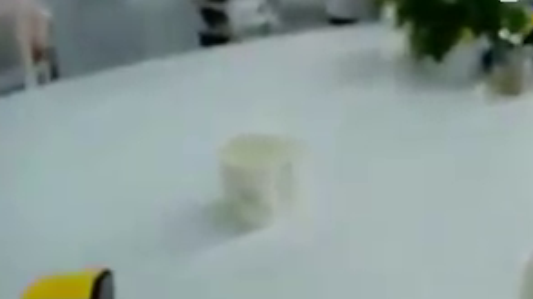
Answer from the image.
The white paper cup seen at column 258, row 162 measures 7.7 centimeters across.
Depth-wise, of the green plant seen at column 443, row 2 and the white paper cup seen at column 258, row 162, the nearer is the white paper cup.
